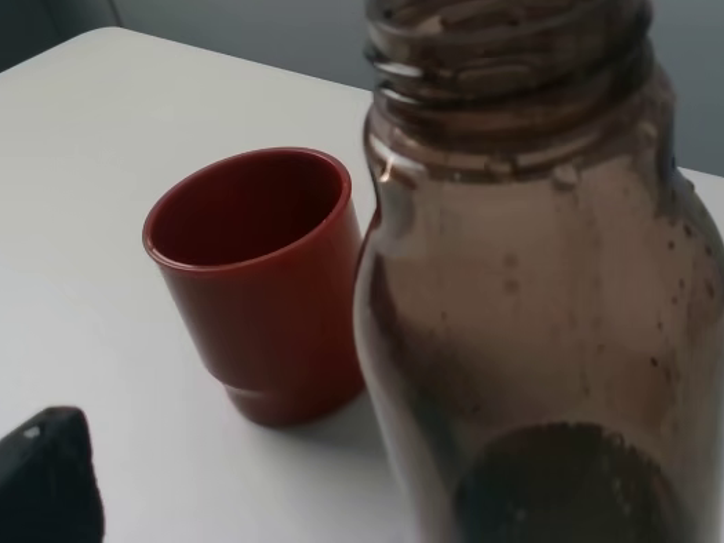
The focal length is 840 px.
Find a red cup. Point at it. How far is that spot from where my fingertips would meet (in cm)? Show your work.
Where the fingertips would meet: pixel (416, 424), depth ≈ 12.0 cm
Red cup: pixel (253, 240), depth ≈ 36.7 cm
Ahead = object depth - fingertip depth = 36.7 - 12.0 = 24.7 cm
Right of the fingertips ≈ -6.6 cm
Down from the fingertips ≈ -1.9 cm
Straight-line distance = √(ahead² + right² + down²) = √(24.7² + (-6.6)² + (-1.9)²) = 25.6 cm
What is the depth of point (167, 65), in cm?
67.2
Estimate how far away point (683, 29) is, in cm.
56.5
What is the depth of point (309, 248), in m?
0.304
